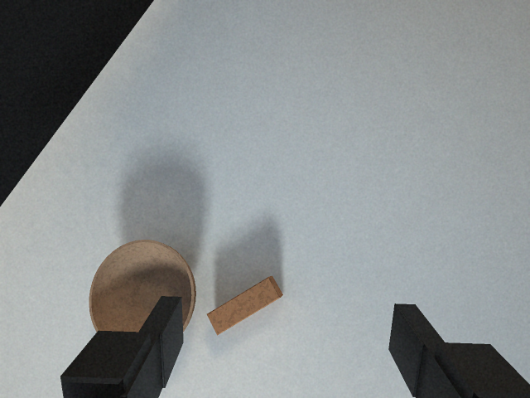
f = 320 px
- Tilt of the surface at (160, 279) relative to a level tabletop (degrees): 0 degrees
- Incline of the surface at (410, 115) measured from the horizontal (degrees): 0 degrees
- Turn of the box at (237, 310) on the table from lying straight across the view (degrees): 30 degrees
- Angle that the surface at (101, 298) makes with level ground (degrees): 69 degrees
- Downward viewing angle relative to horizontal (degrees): 75 degrees
